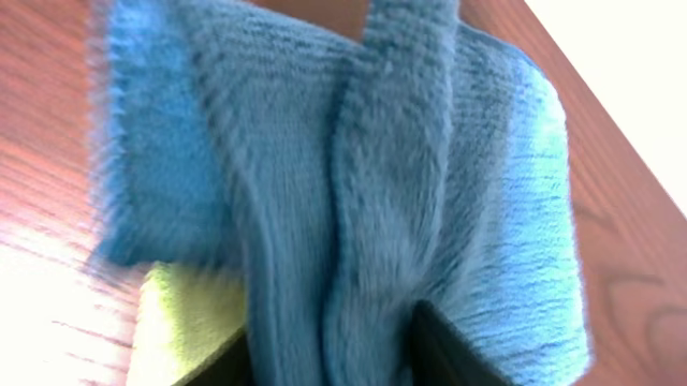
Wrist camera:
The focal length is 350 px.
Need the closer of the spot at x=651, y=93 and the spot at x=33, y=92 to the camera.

The spot at x=33, y=92.

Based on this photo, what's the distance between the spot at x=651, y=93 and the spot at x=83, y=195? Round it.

40 centimeters.

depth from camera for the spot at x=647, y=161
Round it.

30 centimeters.

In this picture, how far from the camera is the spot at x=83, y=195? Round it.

13 centimeters.

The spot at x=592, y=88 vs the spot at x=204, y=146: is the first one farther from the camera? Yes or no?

Yes.

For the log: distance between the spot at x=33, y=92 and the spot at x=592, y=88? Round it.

32 centimeters.

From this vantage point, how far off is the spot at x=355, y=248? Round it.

9 centimeters.

